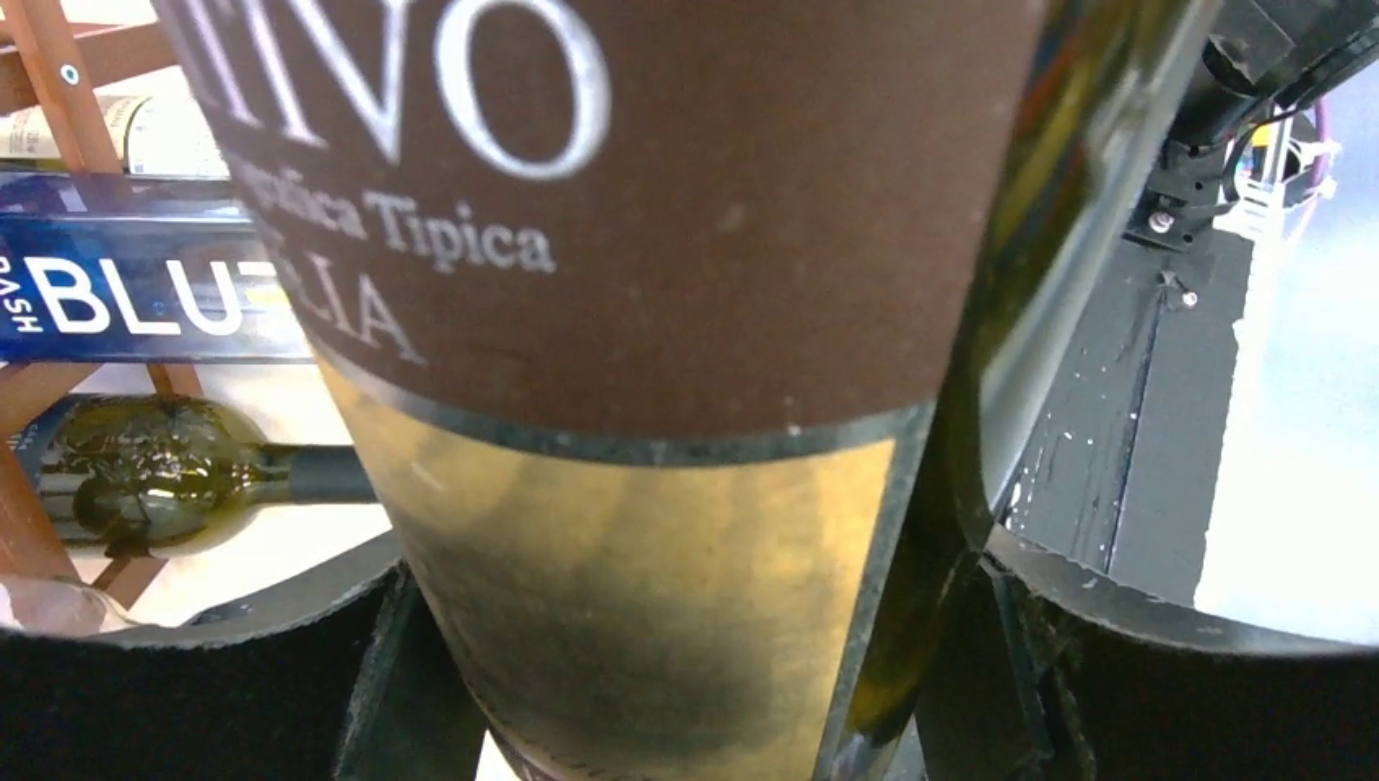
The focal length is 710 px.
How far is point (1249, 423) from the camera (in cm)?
42.8
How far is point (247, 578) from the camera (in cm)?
38.6
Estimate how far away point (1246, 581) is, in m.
0.407
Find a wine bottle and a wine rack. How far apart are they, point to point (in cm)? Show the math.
Wine bottle: at (155, 471), depth ~ 29.9 cm
Wine rack: at (64, 57), depth ~ 27.9 cm
Gap in the image plane ~ 16.9 cm
Depth gap = 29.9 - 27.9 = 2.0 cm
Total distance = sqrt(gap in the image plane**2 + depth gap**2) = sqrt(16.9**2 + 2.0**2) = 17.0 cm
